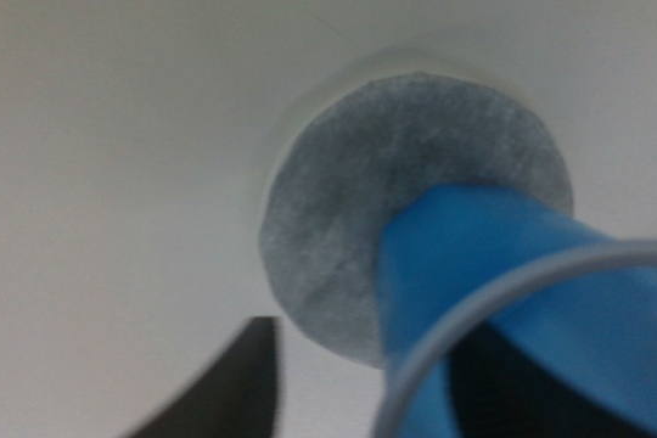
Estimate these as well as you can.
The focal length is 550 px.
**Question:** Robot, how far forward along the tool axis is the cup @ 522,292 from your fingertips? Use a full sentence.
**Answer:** Projected onto the approach axis, the distance from the fingertips to the cup @ 522,292 comes to 0.040 m.

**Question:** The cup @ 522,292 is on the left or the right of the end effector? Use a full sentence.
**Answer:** To reach the cup @ 522,292, the hand has to go right.

